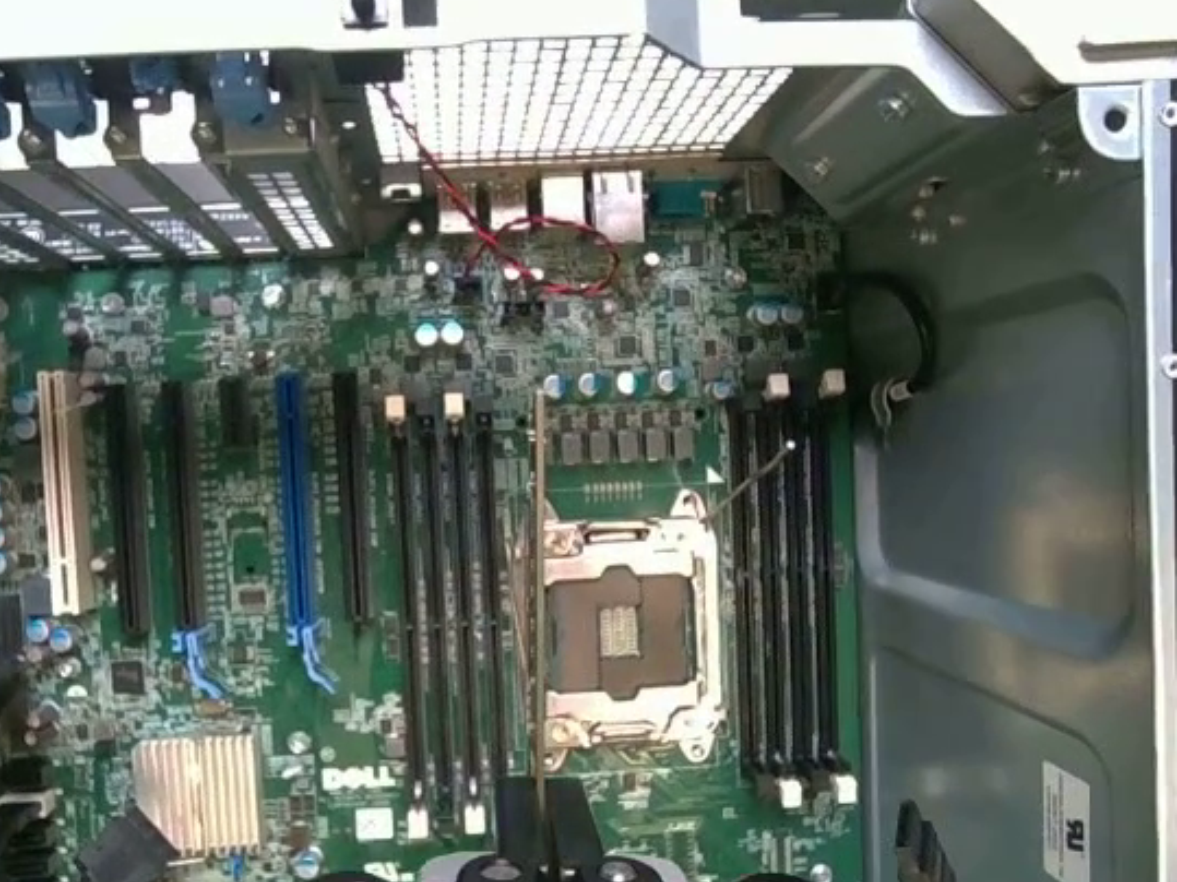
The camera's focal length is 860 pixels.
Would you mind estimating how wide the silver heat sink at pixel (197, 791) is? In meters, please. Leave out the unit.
0.05
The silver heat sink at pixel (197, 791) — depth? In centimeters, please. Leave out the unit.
32
